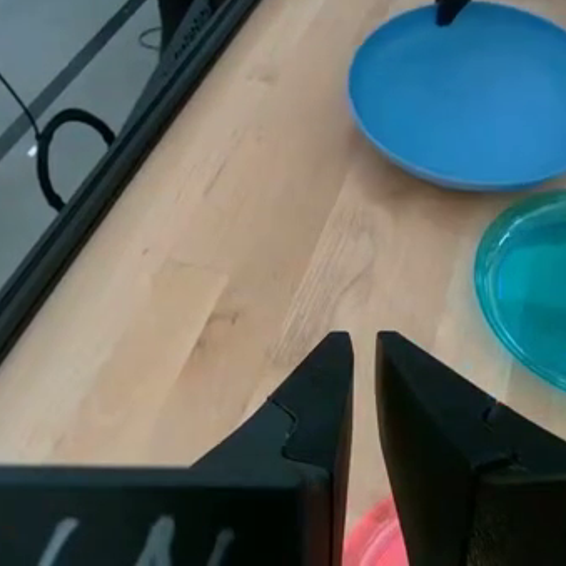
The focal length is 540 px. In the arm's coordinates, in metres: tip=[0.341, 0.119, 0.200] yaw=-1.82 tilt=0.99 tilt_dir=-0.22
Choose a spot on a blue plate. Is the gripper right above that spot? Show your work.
Blue plate: pixel (481, 99)
Spot straight below the gripper: (354, 550)
Error right in the picture ≈ 0.118 m
Error up in the picture ≈ 0.330 m
Picture right, in the arm's axes = (cos(yaw), sin(yaw)) = (cos(-1.82), sin(-1.82)) = (-0.247, -0.969)
Picture up, in the arm's axes = (-sin(yaw), cos(yaw)) = (0.969, -0.247)
Move = error right × picture right + error up × picture up = 0.118 × (-0.247, -0.969) + 0.330 × (0.969, -0.247) = (0.291, -0.196) m
Goal = tip + move = (0.341, 0.119) + (0.291, -0.196) = (0.632, -0.077) m
Length of the move = √(0.291² + (-0.196)²) = 0.351 m
Lined up (within 0.02 m)? 0.351 ≥ 0.02, so no
